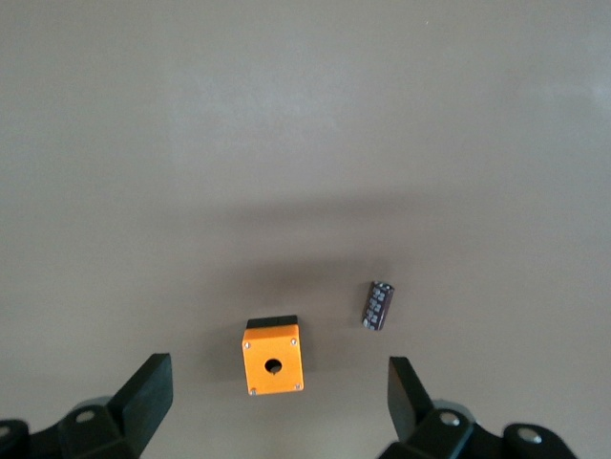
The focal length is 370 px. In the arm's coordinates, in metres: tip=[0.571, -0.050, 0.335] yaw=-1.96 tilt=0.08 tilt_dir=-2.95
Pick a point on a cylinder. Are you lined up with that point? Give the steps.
Cylinder: at (379, 304)
Going straight down, the gripper lands at: (286, 230)
Gap right in the image ≈ 0.125 m
Gap up in the image ≈ -0.103 m
Image right, in the arm's axes = (cos(yaw), sin(yaw)) = (cos(-1.96), sin(-1.96)) = (-0.379, -0.925)
Image up, in the arm's axes = (-sin(yaw), cos(yaw)) = (0.925, -0.379)
Move = gap right × image right + gap up × image up = 0.125 × (-0.379, -0.925) + (-0.103) × (0.925, -0.379) = (-0.143, -0.077) m
Goal = tip + move = (0.571, -0.050) + (-0.143, -0.077) = (0.428, -0.127) m
Length of the move = √((-0.143)² + (-0.077)²) = 0.162 m
Lined up (within 0.02 m)? 0.162 ≥ 0.02, so no
